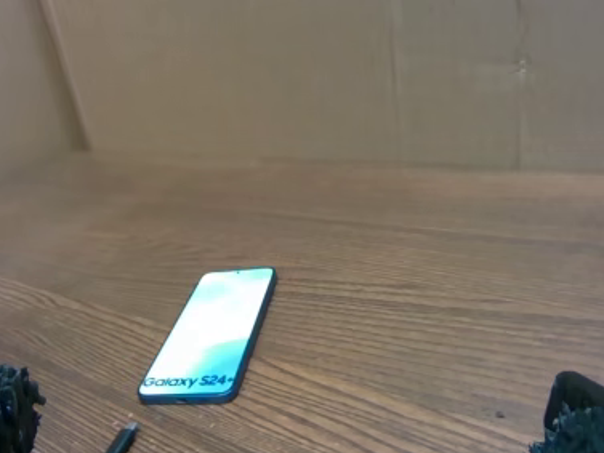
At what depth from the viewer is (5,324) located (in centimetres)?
50.9

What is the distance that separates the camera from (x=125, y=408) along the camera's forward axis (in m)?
0.37

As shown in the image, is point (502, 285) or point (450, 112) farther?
point (450, 112)

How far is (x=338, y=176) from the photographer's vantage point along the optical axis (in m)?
0.69

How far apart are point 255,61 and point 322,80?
0.11m

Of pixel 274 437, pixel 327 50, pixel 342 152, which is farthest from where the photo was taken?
pixel 342 152

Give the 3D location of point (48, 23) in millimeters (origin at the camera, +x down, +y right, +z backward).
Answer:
(-392, -487, -973)

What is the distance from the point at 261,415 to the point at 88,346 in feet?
0.62

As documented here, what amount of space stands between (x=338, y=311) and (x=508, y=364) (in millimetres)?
136

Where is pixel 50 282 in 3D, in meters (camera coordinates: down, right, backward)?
(0.062, -0.278, -0.571)

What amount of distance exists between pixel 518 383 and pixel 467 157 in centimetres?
36.3

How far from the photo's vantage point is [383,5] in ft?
2.00

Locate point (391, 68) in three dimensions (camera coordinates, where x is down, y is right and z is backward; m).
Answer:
(-0.197, 0.111, -0.637)

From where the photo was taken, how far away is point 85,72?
0.97 m

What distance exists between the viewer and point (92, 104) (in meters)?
1.00

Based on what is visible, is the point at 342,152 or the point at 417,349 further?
the point at 342,152

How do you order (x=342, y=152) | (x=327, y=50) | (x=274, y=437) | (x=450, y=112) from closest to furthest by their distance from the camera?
(x=274, y=437), (x=450, y=112), (x=327, y=50), (x=342, y=152)

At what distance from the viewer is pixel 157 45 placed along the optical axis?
0.84m

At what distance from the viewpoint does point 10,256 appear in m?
0.66

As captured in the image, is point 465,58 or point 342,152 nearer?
point 465,58

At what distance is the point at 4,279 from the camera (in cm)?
59.8

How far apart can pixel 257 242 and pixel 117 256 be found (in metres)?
0.17

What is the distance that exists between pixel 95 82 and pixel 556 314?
0.89 metres
